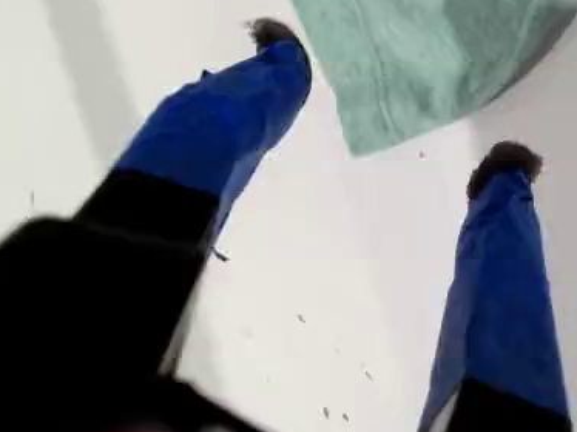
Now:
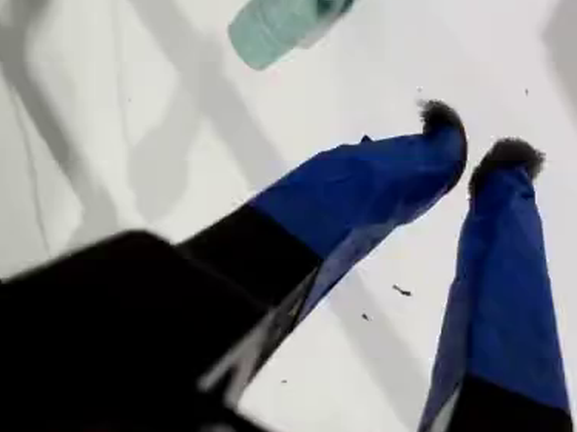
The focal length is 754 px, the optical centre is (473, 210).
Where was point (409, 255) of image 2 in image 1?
[239, 217]
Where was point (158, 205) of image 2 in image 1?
out of view
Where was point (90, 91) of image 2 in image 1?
out of view
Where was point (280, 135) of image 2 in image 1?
[111, 24]
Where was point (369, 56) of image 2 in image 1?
out of view
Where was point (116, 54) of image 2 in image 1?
out of view
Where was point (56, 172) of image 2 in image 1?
out of view
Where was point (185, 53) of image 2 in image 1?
out of view
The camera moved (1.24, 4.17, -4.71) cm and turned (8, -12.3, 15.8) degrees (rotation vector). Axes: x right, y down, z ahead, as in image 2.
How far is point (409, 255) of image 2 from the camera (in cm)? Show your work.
In image 1: (239, 217)
Lens distortion: small
Corrected for the turn = (239, 217) rotated by (-8, 12.3, -15.8) degrees = (428, 360)
Parallax in y = 360 - 255 = 105 px
Pixels from centre = 360 - 210 = 150 px
Depth = (focal length * move down - pixels from centre * move ahead) / parallax = (754 * 4.17 - 150 * (-4.71)) / 105 = (3144.18 - (-706.5)) / 105 = 3850.68 / 105 = 36.7 cm
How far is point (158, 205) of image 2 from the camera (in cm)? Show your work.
In image 1: out of view, so can't triangulate
Estimated depth ≈ 46.3 cm
